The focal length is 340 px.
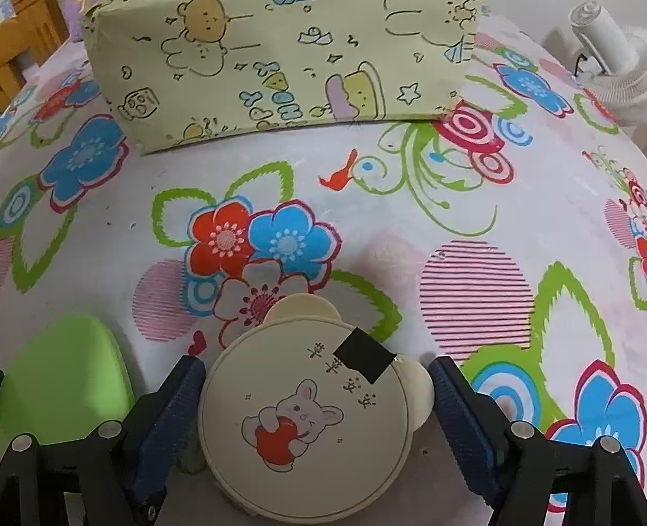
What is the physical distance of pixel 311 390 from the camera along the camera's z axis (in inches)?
4.19

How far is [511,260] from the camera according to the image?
0.473 feet

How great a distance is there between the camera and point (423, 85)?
162 mm

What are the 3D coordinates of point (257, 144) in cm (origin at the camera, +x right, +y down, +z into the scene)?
(-3.7, -6.7, 17.8)

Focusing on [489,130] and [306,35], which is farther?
[489,130]

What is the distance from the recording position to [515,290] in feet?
0.448

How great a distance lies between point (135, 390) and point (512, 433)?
0.133 m

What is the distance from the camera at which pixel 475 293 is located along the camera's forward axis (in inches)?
5.36

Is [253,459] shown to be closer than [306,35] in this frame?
Yes

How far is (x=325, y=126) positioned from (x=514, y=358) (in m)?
0.158

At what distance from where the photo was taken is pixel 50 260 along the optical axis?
0.465 feet

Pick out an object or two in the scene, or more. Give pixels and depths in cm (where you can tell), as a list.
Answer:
- white fan (629,68)
- cream bunny lid (309,417): 10.2 cm

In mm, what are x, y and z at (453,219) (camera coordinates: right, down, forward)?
(64, -22, 155)

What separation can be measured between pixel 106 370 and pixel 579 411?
19.9 cm

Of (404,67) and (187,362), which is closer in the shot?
(187,362)

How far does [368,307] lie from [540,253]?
0.321 ft

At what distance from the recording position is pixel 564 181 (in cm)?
17.4

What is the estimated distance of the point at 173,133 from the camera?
0.164 m
